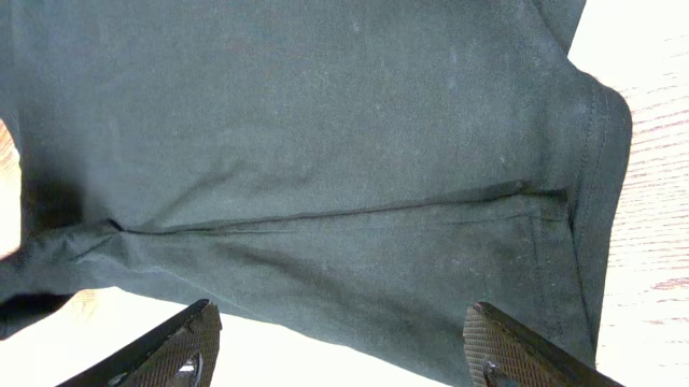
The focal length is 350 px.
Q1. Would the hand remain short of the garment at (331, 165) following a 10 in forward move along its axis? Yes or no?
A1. no

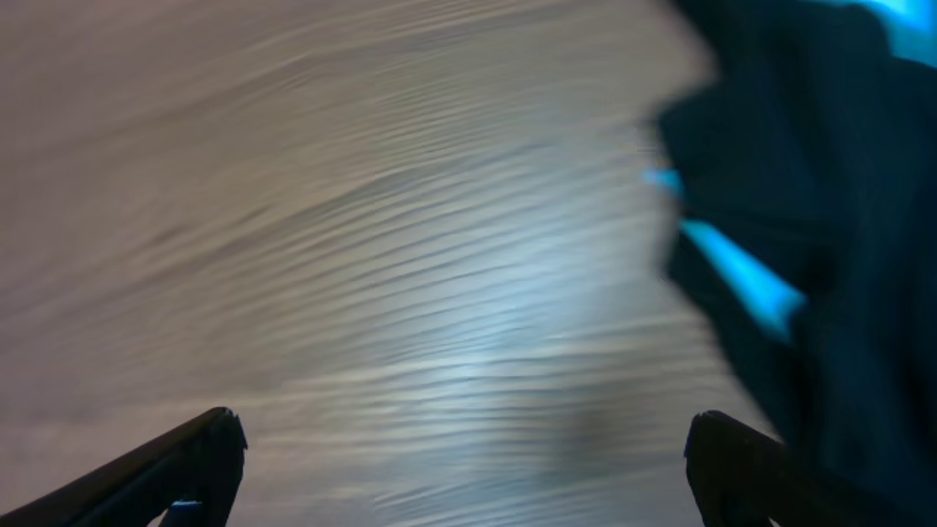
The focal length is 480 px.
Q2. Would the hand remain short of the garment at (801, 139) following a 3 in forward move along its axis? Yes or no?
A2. yes

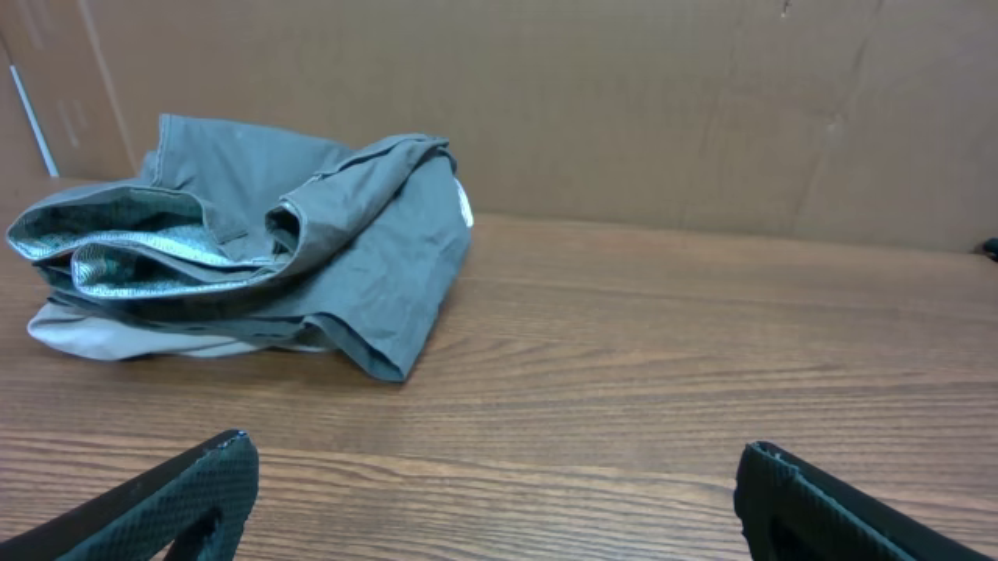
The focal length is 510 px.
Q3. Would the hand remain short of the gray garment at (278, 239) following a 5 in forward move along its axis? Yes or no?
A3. yes

